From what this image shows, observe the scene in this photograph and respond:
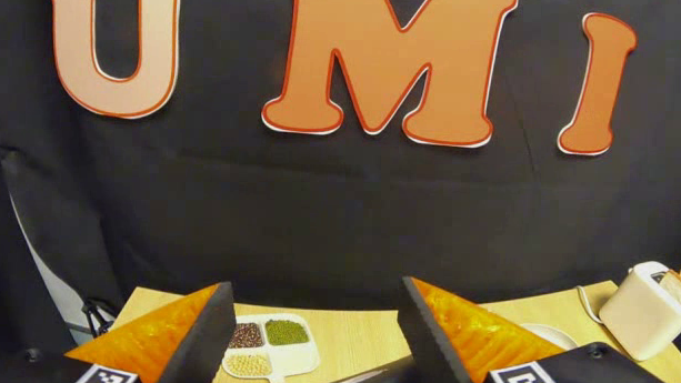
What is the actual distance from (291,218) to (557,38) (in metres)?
0.575

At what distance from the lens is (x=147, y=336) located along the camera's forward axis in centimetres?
10.3

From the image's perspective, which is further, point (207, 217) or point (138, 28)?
point (207, 217)

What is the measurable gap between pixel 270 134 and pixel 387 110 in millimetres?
183

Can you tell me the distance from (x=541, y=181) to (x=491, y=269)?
0.234 metres

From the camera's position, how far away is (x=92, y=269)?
797 mm

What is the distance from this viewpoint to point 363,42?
0.455 metres

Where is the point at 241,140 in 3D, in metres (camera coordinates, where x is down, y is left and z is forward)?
(-0.089, 0.155, 0.536)

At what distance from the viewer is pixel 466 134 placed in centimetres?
53.5

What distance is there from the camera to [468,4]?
0.426 meters

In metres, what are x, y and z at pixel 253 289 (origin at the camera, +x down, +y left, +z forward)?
(0.239, 0.177, 0.709)

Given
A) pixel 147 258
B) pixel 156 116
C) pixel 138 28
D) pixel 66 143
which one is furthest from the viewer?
pixel 147 258

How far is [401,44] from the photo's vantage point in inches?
18.04

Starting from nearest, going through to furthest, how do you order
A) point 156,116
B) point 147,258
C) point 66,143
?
point 156,116, point 66,143, point 147,258

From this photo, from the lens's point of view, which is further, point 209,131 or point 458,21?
point 209,131

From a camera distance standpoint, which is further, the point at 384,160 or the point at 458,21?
the point at 384,160

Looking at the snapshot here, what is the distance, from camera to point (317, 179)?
0.571m

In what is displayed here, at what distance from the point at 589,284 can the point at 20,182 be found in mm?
1479

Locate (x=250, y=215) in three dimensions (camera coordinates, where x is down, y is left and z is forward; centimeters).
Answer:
(5.2, 15.7, 61.0)

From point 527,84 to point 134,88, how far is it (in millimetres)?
648

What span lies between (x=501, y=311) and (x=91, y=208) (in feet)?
3.138

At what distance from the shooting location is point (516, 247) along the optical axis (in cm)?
66.7

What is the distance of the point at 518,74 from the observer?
19.17 inches
